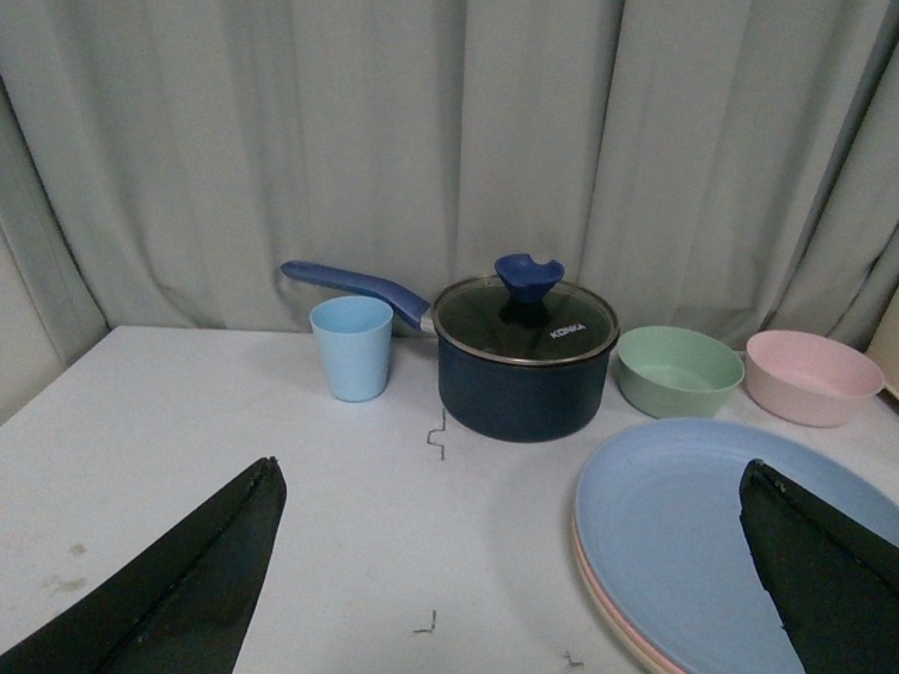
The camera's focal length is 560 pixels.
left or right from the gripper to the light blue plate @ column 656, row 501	Right
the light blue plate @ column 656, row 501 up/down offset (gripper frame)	249 mm down
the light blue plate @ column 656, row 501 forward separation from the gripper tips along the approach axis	233 mm
